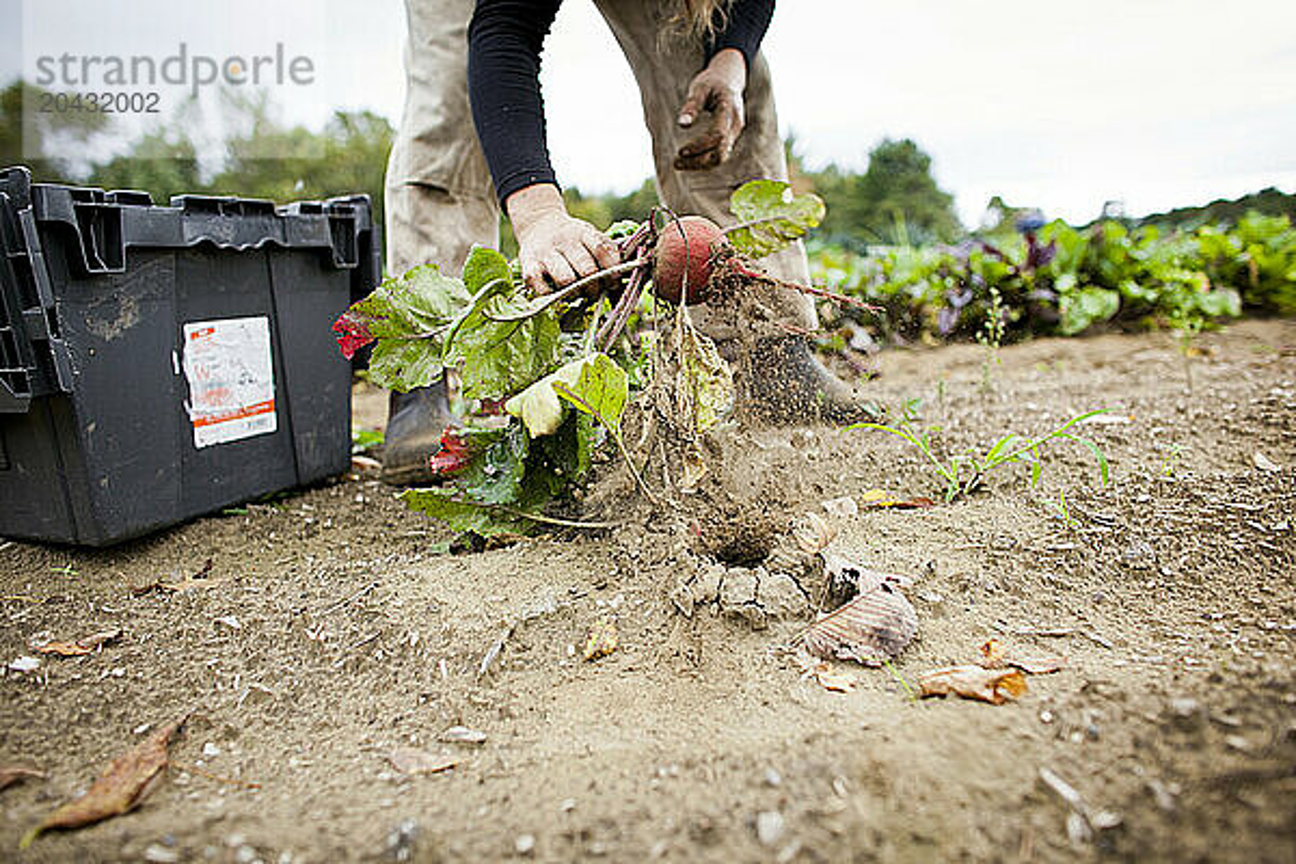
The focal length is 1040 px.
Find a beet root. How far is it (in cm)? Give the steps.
Position in the image: (685, 258)
Edges: (672, 301), (700, 217)
Size in pixels = √((700 − 672)² + (301 − 217)²) = 89 px
Real size ≈ 6.8 cm
Distance from the camera = focal length × real size ÷ size in pixels = 1040 × 6.8 ÷ 89 = 79.5 cm
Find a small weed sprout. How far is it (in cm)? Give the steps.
Position in the image: (994, 456)
Edges: (849, 426), (1104, 456)
Size in pixels = √((1104 − 849)² + (456 − 426)²) = 257 px
Real size ≈ 23.8 cm
Distance from the camera = focal length × real size ÷ size in pixels = 1040 × 23.8 ÷ 257 = 96.3 cm
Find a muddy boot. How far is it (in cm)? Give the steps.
Position in the image: (800, 387)
Edges: (746, 366), (880, 417)
Size in pixels = √((880 − 746)² + (417 − 366)²) = 143 px
Real size ≈ 13.4 cm
Distance from the camera = focal length × real size ÷ size in pixels = 1040 × 13.4 ÷ 143 = 97.5 cm
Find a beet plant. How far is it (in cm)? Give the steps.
Position in the image: (567, 353)
Edges: (402, 495), (821, 214)
Size in pixels = √((821 − 402)² + (495 − 214)²) = 505 px
Real size ≈ 41.6 cm
Distance from the camera = focal length × real size ÷ size in pixels = 1040 × 41.6 ÷ 505 = 85.7 cm
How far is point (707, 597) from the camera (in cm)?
72.7
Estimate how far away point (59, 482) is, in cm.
87.6
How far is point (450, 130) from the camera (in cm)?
109.5
